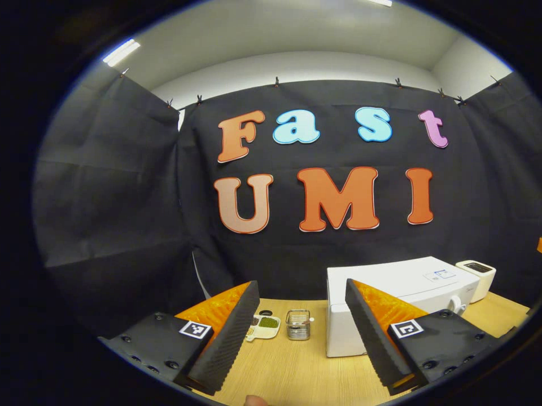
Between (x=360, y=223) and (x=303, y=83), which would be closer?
(x=360, y=223)

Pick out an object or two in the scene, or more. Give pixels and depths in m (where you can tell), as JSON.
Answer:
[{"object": "white box-shaped microwave oven", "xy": [406, 277], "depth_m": 0.358}, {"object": "wire mesh basket", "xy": [298, 325]}, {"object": "light wooden tabletop", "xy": [300, 371]}]

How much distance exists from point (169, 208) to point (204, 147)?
439mm

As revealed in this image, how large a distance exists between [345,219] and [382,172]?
1.039ft

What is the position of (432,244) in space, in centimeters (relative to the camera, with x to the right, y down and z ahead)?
(83.5, 24.9, 64.1)

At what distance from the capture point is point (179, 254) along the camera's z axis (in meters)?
0.851

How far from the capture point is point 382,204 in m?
0.726

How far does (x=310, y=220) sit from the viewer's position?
31.51 inches

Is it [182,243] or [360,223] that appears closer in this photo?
[360,223]

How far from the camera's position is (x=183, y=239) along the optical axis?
0.901 meters

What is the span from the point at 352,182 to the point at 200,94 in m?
1.359

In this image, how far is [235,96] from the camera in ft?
3.350

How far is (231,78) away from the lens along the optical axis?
1.086m

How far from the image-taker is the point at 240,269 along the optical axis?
0.893 meters

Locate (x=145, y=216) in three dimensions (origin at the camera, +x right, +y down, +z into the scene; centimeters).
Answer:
(-60.7, 6.6, 71.3)

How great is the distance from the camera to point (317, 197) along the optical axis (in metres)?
0.793

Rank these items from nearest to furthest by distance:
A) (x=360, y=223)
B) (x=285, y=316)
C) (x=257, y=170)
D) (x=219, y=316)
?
1. (x=219, y=316)
2. (x=285, y=316)
3. (x=360, y=223)
4. (x=257, y=170)

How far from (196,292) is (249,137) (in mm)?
1043
